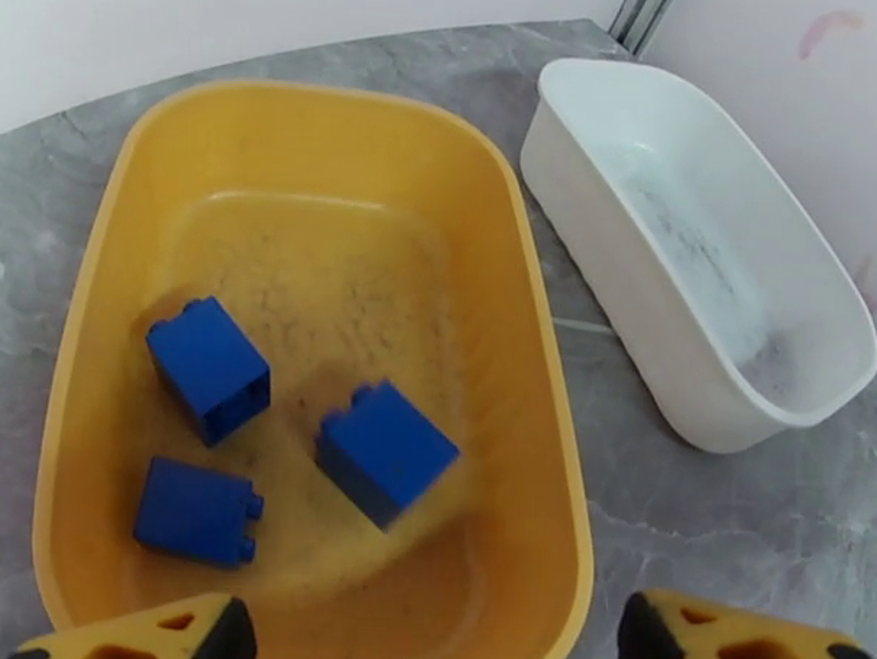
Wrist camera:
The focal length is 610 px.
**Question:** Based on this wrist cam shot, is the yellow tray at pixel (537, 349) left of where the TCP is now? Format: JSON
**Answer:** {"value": false}

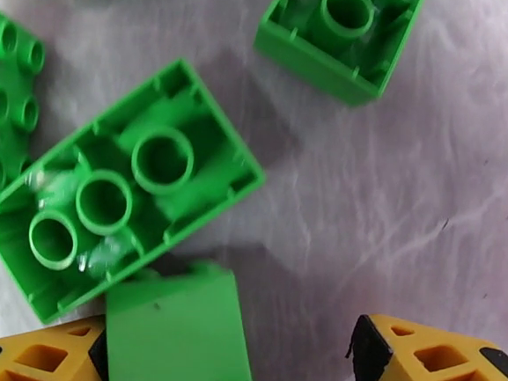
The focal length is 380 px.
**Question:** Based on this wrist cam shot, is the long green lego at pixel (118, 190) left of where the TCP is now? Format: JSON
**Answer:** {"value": true}

